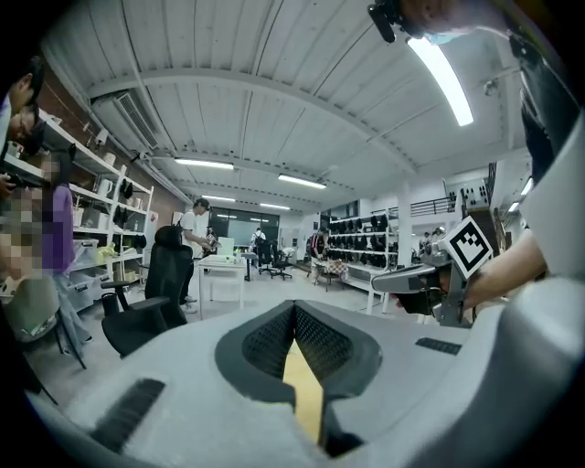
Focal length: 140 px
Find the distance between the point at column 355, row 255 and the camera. 3.62 metres
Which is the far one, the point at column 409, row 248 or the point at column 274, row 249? The point at column 274, row 249
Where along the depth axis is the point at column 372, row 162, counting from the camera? 2.66 metres
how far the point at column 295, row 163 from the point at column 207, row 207 2.25 metres
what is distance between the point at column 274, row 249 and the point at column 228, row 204 2.80 metres
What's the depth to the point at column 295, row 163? 3.11 metres
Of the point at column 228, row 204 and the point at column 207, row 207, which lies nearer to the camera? The point at column 207, row 207
